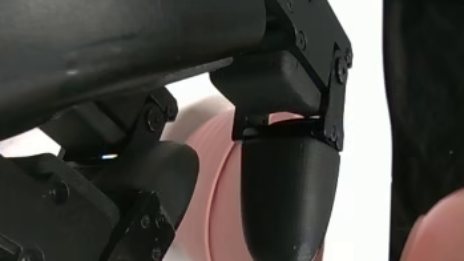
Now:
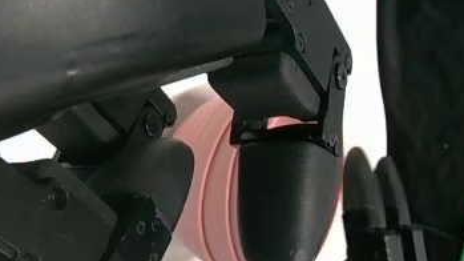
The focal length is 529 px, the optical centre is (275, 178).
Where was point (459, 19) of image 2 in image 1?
out of view
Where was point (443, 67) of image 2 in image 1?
[448, 73]
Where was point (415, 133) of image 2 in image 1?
[420, 139]
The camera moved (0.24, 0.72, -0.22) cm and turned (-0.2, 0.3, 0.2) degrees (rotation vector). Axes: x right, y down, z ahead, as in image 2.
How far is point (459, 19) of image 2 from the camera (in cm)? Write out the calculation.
Match in image 1: out of view, so can't triangulate
Estimated depth: about 82.2 cm
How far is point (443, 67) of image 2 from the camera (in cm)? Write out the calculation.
Match in image 1: (448, 73)
Lens distortion: small
Corrected for the turn = (448, 73) rotated by (0.2, -0.3, -0.2) degrees = (445, 71)
Shift in y = 71 - 67 = 4 px, too small to triangulate
Estimated depth: about 88.1 cm
